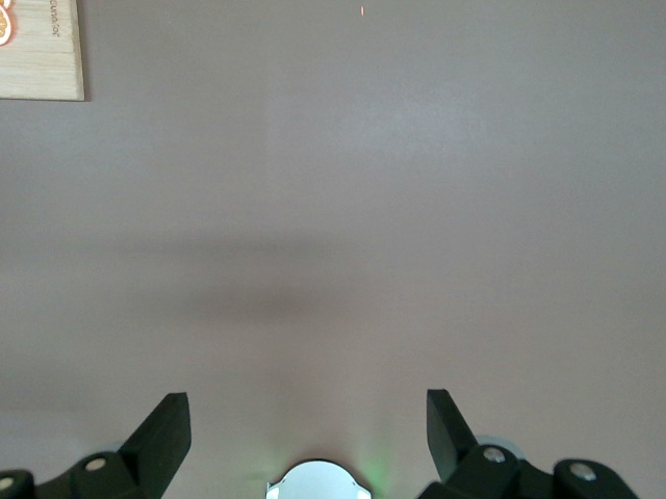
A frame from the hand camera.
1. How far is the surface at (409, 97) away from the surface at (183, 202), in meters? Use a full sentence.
The segment joining the surface at (409, 97) and the surface at (183, 202) has a length of 0.383 m.
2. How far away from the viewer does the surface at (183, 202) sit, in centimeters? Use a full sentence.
Relative to the camera, the surface at (183, 202) sits at a depth of 63.5 cm.
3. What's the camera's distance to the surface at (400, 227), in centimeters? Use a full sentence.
The surface at (400, 227) is at a depth of 63.5 cm.
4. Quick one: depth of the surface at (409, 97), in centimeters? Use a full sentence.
Along the camera's viewing axis, the surface at (409, 97) is 59.7 cm out.
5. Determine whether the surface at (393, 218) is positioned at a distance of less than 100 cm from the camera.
yes
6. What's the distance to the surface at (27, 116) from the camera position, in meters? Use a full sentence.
The camera is separated from the surface at (27, 116) by 0.612 m.
